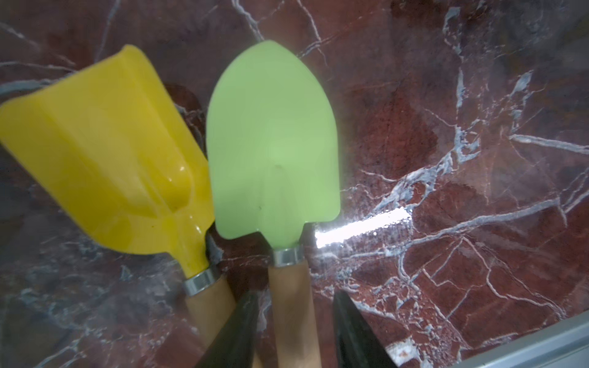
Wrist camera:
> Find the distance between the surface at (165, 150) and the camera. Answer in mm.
Around 106 millimetres
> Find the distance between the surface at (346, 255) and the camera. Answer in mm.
Around 133 millimetres
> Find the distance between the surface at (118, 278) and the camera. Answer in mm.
Around 120 millimetres
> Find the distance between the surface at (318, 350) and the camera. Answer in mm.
Around 114 millimetres
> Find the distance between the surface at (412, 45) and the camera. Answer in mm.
Around 124 millimetres
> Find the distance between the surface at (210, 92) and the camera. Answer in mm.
Around 115 millimetres
